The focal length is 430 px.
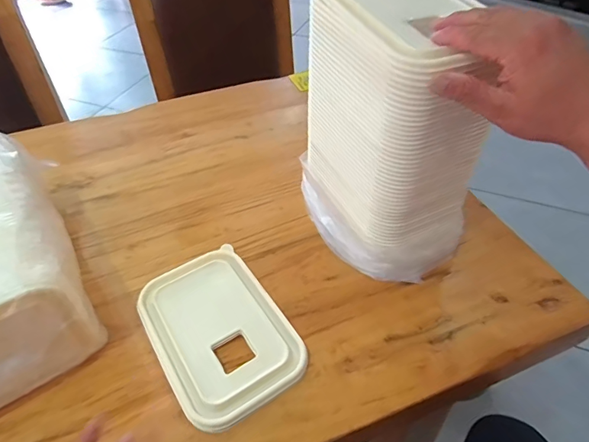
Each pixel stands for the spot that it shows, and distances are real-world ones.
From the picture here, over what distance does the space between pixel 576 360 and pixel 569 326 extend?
94.6 centimetres

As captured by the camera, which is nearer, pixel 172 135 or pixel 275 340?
pixel 275 340

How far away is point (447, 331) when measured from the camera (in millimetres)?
481

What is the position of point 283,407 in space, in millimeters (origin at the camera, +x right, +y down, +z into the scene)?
(-11, 181, 420)

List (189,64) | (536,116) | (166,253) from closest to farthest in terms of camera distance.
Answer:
(536,116) → (166,253) → (189,64)

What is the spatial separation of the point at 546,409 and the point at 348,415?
1.086 meters

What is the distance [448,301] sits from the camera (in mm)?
506

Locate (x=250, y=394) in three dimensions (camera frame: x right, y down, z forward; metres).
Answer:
(-0.044, 0.172, 0.427)

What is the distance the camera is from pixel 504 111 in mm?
326

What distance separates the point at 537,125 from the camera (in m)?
0.321

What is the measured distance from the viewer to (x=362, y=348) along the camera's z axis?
1.531 ft

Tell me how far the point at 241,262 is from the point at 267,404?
0.178 m

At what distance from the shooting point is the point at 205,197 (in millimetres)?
644

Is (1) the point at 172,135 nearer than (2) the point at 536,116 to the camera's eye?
No

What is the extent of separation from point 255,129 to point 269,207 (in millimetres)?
208

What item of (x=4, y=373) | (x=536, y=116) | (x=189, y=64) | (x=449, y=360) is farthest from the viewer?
(x=189, y=64)

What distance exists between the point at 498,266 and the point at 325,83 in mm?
317

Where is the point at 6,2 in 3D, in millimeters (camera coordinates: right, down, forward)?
(-681, -516, 993)

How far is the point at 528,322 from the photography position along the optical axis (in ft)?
1.590

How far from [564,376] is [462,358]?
1.009 metres

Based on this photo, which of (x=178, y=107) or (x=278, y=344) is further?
(x=178, y=107)

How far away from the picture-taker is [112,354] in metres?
0.470

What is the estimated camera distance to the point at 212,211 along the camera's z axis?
0.622m
